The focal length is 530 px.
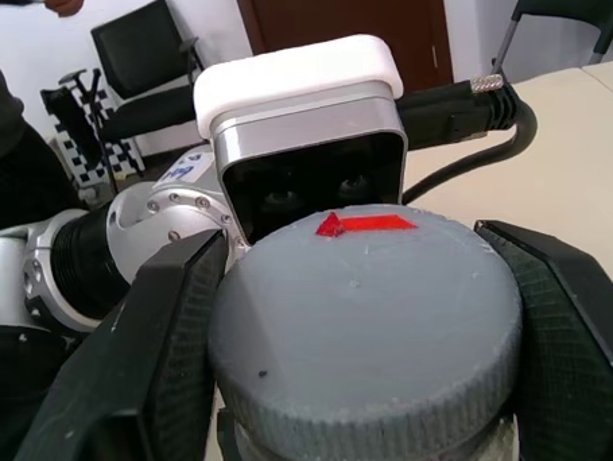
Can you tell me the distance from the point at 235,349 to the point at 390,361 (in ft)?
0.072

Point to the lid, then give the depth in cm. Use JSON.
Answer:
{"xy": [365, 324], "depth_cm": 7.5}

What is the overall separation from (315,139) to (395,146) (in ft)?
0.062

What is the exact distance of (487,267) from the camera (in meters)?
0.079

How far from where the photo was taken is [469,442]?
0.231 feet

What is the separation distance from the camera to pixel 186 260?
0.079 meters

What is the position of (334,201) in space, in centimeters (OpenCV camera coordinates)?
(0.7, -0.7, 13.2)

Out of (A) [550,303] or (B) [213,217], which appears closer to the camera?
(A) [550,303]

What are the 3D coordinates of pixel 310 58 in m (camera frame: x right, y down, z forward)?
(0.001, -0.039, 0.119)

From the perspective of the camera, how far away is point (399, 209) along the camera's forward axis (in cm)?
9.7

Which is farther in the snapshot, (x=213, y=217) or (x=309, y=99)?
(x=213, y=217)

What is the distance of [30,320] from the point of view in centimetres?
26.3

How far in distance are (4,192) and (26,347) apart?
2.434 ft

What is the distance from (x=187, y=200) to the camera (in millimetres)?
222

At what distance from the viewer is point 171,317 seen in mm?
67

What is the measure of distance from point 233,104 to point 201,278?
5.0cm

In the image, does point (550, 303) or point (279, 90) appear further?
point (279, 90)

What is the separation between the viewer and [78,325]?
259 mm
